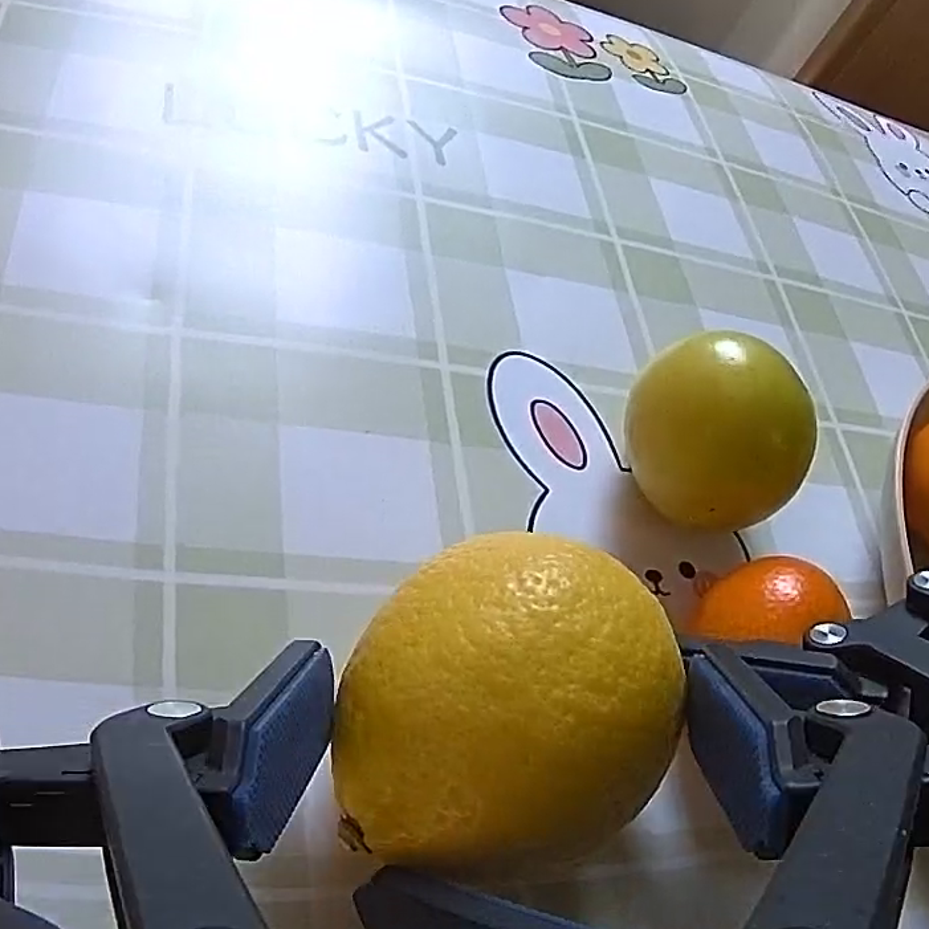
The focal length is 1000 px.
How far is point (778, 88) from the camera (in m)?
0.435
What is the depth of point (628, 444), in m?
0.232
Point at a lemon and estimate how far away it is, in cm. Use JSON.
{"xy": [506, 709], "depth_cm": 13.1}
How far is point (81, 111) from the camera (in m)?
0.238
